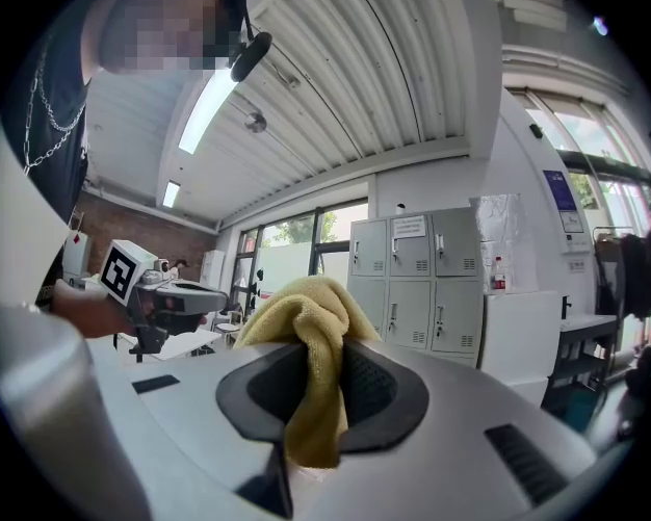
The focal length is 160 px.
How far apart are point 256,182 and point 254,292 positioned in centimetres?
222.8

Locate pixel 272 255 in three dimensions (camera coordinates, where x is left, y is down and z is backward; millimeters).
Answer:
(1075, -105, -3125)

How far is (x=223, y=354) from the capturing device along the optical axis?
66mm

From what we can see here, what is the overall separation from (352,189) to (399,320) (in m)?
1.73

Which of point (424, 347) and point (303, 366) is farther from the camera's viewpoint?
point (424, 347)

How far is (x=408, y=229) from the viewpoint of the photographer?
1016mm

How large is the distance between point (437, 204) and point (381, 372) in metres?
1.75

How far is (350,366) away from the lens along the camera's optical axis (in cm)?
8.6

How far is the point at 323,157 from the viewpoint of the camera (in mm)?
1865

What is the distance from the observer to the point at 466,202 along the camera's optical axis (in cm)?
113.8

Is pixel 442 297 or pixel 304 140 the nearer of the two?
pixel 442 297

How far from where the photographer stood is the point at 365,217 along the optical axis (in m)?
2.12

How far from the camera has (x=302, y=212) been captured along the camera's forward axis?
9.230 ft

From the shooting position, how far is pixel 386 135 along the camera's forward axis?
141.4 centimetres

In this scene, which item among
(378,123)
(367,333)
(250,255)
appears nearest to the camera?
(367,333)

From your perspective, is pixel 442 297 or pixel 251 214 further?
pixel 251 214

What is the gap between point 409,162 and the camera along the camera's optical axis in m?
1.49

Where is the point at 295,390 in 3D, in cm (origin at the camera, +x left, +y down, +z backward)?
(1.8, 8.1, -8.1)

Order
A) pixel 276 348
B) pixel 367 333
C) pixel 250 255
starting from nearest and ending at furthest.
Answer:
pixel 276 348, pixel 367 333, pixel 250 255

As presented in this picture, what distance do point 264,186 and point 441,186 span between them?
8.815 feet

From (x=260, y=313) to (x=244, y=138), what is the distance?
7.618ft

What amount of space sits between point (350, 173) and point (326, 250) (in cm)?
112.3

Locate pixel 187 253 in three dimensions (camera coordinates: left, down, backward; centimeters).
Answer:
(399.4, -19.3, -370.3)
